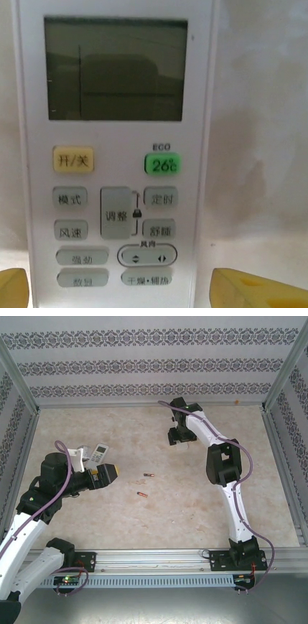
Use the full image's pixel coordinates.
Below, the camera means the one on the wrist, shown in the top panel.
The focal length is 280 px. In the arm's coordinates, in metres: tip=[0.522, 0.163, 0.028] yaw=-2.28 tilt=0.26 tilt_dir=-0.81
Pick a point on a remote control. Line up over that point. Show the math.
Remote control: at (116, 107)
Going straight down, the gripper lands at: (119, 281)
Offset right in the picture: about -0.001 m
Offset up in the picture: about 0.056 m
Picture right, in the arm's axes = (cos(yaw), sin(yaw)) = (cos(-2.28), sin(-2.28)) = (-0.651, -0.759)
Picture up, in the arm's axes = (-sin(yaw), cos(yaw)) = (0.759, -0.651)
Move = offset right * picture right + offset up * picture up = -0.001 * (-0.651, -0.759) + 0.056 * (0.759, -0.651) = (0.043, -0.036) m
Target = tip + move = (0.522, 0.163) + (0.043, -0.036) = (0.565, 0.127) m
Length of the move = sqrt(0.043^2 + (-0.036)^2) = 0.056 m
Already lined up (within 0.02 m)? 0.056 >= 0.02, so no
